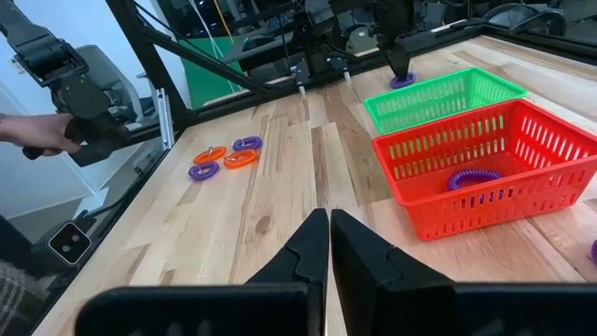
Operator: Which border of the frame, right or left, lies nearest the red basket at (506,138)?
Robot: Right
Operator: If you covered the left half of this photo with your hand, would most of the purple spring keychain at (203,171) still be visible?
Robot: No
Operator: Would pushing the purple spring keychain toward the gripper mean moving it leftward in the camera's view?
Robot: No
